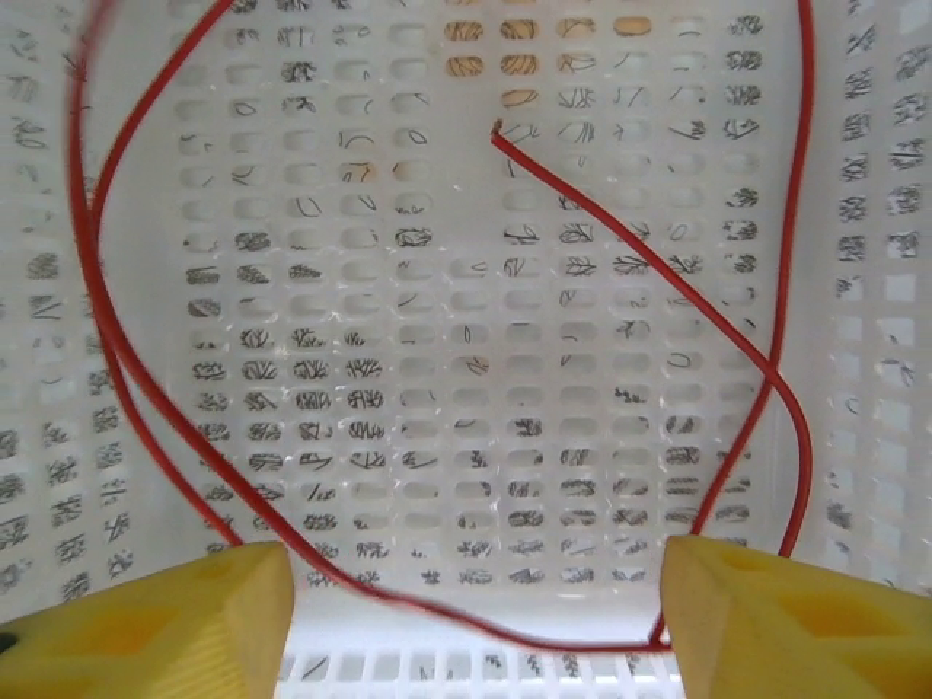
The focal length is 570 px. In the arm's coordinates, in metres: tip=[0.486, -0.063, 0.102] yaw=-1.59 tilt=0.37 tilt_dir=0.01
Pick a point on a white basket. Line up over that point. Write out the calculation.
White basket: at (484, 407)
Spot straight below the gripper: (476, 450)
Error right in the picture ≈ 0.003 m
Error up in the picture ≈ 0.013 m
Picture right, in the arm's axes = (cos(yaw), sin(yaw)) = (cos(-1.59), sin(-1.59)) = (-0.019, -1.000)
Picture up, in the arm's axes = (-sin(yaw), cos(yaw)) = (1.000, -0.019)
Move = error right * picture right + error up * picture up = 0.003 * (-0.019, -1.000) + 0.013 * (1.000, -0.019) = (0.013, -0.003) m
New position = tip + move = (0.486, -0.063) + (0.013, -0.003) = (0.499, -0.066) m
Length of the move = sqrt(0.013^2 + (-0.003)^2) = 0.013 m
Already lined up (within 0.02 m)? 0.013 < 0.02, so yes
